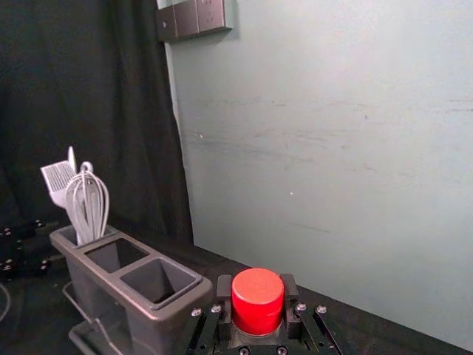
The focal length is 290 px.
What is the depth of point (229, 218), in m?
0.976
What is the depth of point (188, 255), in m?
0.610
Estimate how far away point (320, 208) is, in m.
0.763
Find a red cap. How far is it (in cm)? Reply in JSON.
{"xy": [257, 300], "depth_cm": 12.6}
